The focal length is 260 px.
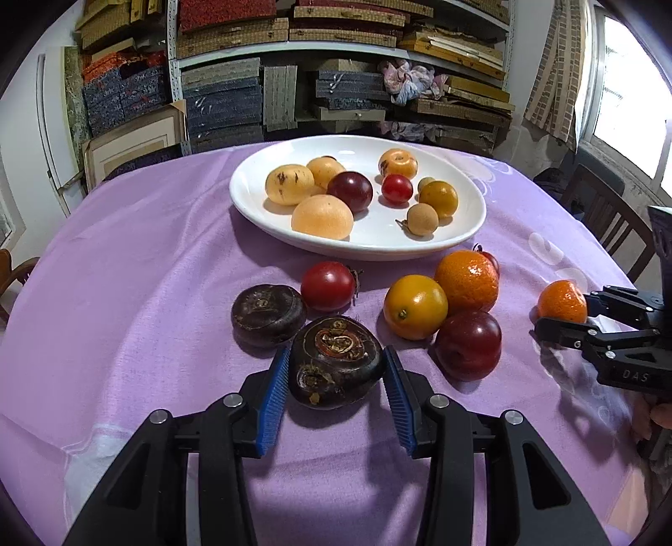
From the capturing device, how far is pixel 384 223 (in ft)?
0.745

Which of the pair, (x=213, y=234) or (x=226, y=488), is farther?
(x=213, y=234)

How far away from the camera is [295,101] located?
1089 mm

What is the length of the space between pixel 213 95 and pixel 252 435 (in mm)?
1415

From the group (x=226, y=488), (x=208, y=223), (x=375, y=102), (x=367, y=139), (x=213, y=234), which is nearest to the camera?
(x=226, y=488)

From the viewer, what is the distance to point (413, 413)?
0.236 ft

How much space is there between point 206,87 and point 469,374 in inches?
56.72

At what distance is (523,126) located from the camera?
1105 mm

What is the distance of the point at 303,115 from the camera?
117.3 centimetres

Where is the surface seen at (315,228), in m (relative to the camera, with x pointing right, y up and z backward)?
(-0.015, 0.041, -0.180)

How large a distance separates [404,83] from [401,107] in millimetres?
160

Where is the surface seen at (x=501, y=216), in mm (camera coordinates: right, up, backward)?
(201, 86, -261)

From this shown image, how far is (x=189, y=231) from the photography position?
21.5 centimetres

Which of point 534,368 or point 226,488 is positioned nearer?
point 226,488

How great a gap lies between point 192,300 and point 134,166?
0.620m

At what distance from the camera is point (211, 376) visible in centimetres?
13.2

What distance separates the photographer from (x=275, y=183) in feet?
0.685

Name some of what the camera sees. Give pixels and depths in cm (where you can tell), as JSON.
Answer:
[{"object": "dark red plum", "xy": [468, 345], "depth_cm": 11.6}, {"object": "red tomato", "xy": [329, 286], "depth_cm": 15.2}, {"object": "dark brown water chestnut", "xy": [336, 368]}, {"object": "larger mandarin", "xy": [467, 280], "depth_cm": 14.1}, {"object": "white oval plate", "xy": [420, 248], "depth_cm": 16.1}, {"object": "yellow fruit", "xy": [415, 307], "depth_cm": 13.2}]
